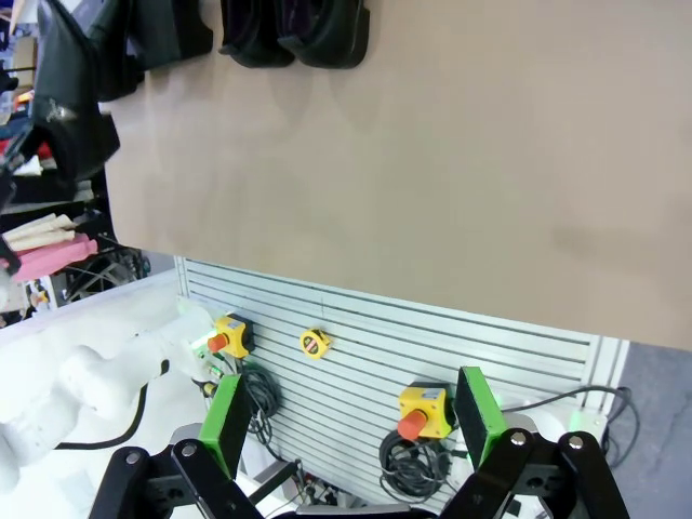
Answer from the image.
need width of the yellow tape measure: 58 mm
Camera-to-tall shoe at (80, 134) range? 394 mm
